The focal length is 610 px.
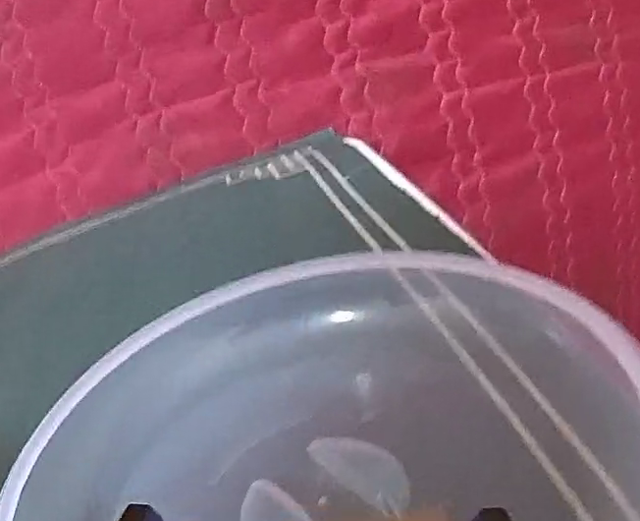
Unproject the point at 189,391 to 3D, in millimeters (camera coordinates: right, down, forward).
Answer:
(-56, 55, 252)

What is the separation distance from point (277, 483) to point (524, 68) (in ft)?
1.765

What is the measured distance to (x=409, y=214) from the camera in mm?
389

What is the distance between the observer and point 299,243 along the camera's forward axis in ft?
1.282

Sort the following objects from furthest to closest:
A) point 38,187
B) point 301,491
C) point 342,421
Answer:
point 38,187 → point 342,421 → point 301,491

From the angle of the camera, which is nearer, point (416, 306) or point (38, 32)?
point (416, 306)

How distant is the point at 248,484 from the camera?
0.686 ft

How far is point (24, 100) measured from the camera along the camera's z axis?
0.527 metres

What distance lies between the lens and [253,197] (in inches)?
19.25

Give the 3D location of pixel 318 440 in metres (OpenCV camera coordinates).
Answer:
(0.000, 0.067, 0.221)

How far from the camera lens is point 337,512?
18.7 centimetres

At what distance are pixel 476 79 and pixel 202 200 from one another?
305 millimetres

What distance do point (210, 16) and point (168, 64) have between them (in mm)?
60

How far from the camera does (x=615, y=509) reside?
16.0 cm

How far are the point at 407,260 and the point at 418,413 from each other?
7.1 cm

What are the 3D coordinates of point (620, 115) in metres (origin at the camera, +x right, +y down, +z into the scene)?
(0.347, -0.180, 0.635)

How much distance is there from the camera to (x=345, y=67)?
575mm

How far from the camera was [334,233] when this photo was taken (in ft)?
1.274

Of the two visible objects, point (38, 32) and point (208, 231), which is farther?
point (38, 32)

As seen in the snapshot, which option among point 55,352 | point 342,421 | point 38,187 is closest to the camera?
point 342,421

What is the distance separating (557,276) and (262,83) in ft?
1.328

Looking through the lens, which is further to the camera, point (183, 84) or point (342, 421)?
point (183, 84)

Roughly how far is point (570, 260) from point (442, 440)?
0.549 metres
